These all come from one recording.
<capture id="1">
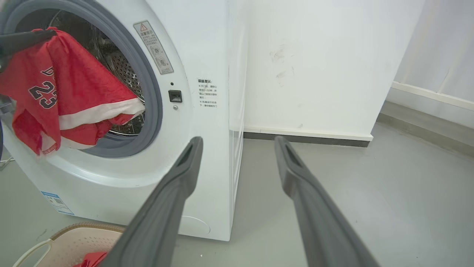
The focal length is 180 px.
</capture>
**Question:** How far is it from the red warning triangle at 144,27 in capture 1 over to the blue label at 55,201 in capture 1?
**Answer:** Approximately 65.4cm

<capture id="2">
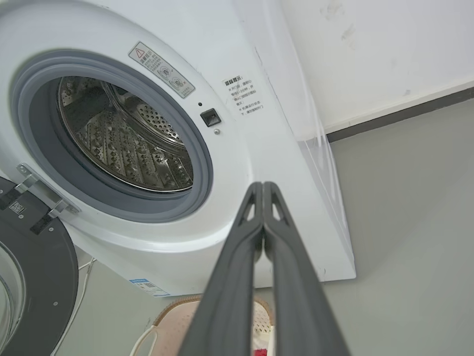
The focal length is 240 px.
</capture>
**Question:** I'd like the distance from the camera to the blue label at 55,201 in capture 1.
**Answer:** Approximately 56.0cm

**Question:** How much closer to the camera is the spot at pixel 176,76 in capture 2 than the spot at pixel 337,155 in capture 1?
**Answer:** 61.7cm

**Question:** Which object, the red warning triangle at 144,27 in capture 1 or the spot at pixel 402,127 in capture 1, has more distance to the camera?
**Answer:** The spot at pixel 402,127 in capture 1

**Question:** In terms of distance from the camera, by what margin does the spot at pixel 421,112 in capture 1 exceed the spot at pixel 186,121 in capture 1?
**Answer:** Approximately 82.5cm

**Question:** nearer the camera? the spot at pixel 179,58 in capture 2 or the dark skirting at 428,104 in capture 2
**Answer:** The spot at pixel 179,58 in capture 2

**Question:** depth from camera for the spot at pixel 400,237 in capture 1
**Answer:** Approximately 57.3cm

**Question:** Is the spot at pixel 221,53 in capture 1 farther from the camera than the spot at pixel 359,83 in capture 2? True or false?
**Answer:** False

